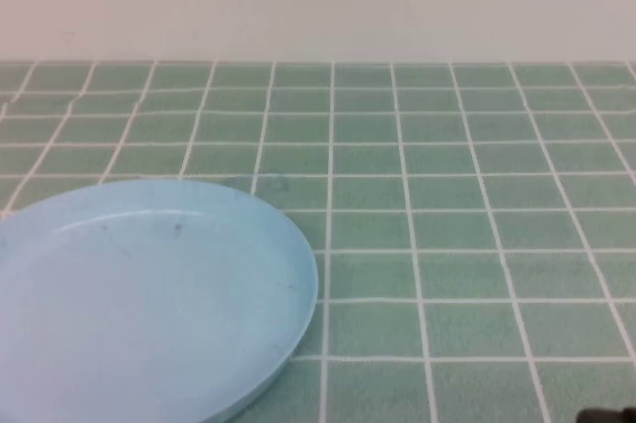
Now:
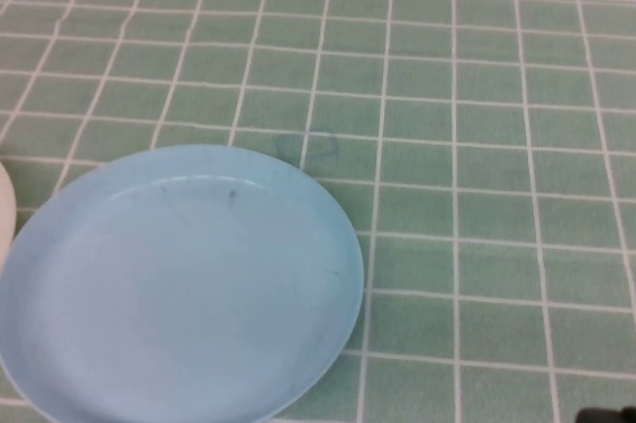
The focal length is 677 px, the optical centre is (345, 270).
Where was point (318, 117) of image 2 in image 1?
[267, 162]
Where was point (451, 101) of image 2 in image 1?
[397, 143]
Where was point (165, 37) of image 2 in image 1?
[113, 110]
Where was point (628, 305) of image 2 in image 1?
[601, 296]
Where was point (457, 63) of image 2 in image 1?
[401, 115]
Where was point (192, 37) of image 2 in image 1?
[140, 109]
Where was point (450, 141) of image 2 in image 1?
[400, 174]
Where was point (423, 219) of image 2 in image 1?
[378, 237]
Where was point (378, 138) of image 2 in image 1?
[327, 175]
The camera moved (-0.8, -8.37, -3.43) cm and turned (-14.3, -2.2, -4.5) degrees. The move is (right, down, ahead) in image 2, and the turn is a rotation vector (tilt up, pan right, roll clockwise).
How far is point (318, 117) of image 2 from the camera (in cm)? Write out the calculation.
In image 1: (267, 162)
Lens distortion: small
With the camera's turn undone = (267, 162) rotated by (14.3, 2.2, 4.5) degrees = (305, -27)
Shift in y = -27 - 117 = -144 px
Pixels from centre = -27 - 270 = -297 px
Depth = (focal length * move down - pixels from centre * move ahead) / shift = (677 * (-8.37) - (-297) * (-3.43)) / (-144) = (-5666.49 - 1018.71) / (-144) = -6685.2 / (-144) = 46.4 cm
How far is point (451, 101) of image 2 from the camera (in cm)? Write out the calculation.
In image 1: (397, 143)
Lens distortion: small
With the camera's turn undone = (397, 143) rotated by (14.3, 2.2, 4.5) degrees = (447, -39)
Shift in y = -39 - 101 = -140 px
Pixels from centre = -39 - 270 = -309 px
Depth = (focal length * move down - pixels from centre * move ahead) / shift = (677 * (-8.37) - (-309) * (-3.43)) / (-140) = (-5666.49 - 1059.87) / (-140) = -6726.36 / (-140) = 48.0 cm
